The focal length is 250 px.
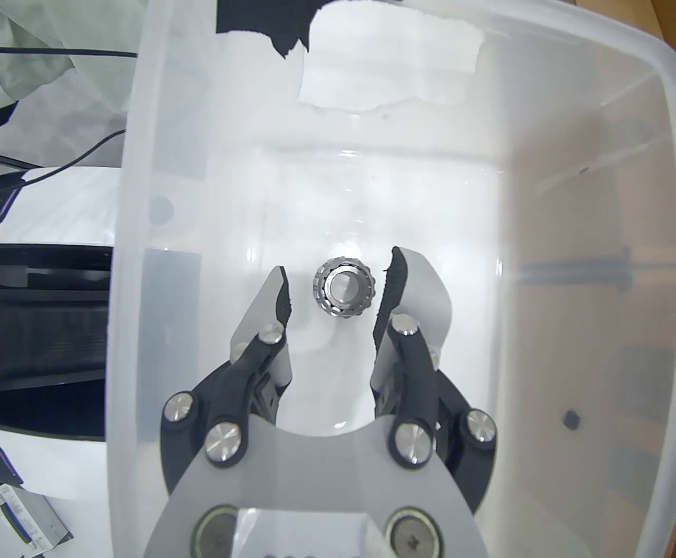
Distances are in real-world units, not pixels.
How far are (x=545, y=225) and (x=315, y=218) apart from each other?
0.137m

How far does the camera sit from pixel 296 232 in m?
0.163

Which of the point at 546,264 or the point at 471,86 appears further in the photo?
the point at 546,264

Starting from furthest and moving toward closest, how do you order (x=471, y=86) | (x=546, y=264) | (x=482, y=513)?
(x=482, y=513), (x=546, y=264), (x=471, y=86)

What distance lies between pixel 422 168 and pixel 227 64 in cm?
12.6

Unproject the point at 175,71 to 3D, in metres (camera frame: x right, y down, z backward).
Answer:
(-0.050, -0.063, -0.076)

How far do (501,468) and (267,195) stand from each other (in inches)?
9.34

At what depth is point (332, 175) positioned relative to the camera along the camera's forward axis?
166mm

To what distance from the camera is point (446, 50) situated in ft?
0.304

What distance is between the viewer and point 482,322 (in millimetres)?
166

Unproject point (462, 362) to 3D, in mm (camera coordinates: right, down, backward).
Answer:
(88, 63, -165)

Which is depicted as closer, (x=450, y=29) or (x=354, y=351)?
(x=450, y=29)

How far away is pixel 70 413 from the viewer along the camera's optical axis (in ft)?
1.237

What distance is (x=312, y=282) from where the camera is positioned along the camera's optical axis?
0.511 feet

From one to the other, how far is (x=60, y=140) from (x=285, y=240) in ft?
3.329

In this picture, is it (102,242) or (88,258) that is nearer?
(102,242)

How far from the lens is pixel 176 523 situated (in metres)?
0.045

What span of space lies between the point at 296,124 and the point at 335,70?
0.048 m

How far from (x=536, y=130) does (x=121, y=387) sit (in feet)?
0.712

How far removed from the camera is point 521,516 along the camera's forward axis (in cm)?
13.2

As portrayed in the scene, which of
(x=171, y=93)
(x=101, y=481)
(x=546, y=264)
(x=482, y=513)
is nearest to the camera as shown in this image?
(x=171, y=93)

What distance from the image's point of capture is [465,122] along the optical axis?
135mm

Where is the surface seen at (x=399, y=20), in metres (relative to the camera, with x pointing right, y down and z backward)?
(0.024, -0.087, -0.083)
